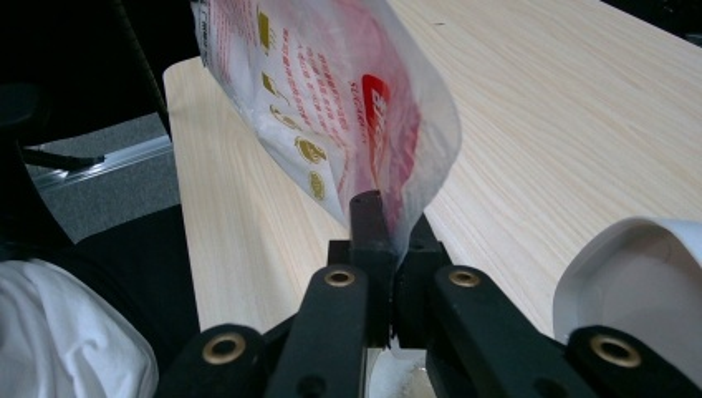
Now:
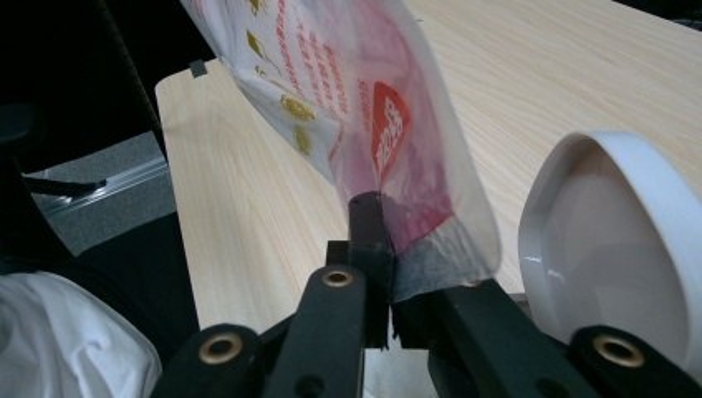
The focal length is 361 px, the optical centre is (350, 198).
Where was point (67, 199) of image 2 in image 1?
[62, 173]
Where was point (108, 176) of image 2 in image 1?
[107, 152]
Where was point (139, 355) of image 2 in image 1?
[136, 357]
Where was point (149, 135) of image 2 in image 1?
[154, 116]
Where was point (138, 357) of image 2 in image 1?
[134, 358]
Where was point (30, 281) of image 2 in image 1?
[27, 270]
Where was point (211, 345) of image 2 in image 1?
on the gripper
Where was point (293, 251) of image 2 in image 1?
[302, 263]
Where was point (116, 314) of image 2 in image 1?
[114, 310]
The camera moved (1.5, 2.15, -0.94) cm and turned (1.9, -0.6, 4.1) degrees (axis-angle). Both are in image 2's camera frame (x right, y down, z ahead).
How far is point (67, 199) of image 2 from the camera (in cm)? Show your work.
Match in image 1: (62, 173)
Lens distortion: small
Without the rotation = (62, 173) rotated by (-1.9, 0.6, -4.1) degrees = (68, 205)
Shift in y = 205 − 199 = 6 px, too small to triangulate
Estimated depth ≈ 128.4 cm
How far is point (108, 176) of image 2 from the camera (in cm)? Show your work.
Match in image 1: (107, 152)
Lens distortion: small
Without the rotation = (107, 152) rotated by (-1.9, 0.6, -4.1) degrees = (111, 182)
Shift in y = 182 − 176 = 6 px, too small to triangulate
Estimated depth ≈ 132.7 cm
